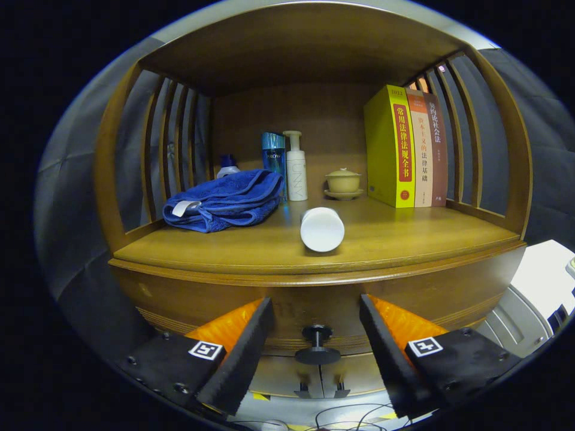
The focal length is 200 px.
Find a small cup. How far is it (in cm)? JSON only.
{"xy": [320, 220], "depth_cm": 16.4}
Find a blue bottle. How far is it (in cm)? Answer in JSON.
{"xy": [272, 141], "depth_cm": 39.3}
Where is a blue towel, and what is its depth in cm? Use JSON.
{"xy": [241, 196], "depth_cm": 26.2}
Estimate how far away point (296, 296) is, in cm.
14.1
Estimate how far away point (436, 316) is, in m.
0.15
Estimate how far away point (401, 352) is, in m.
0.06
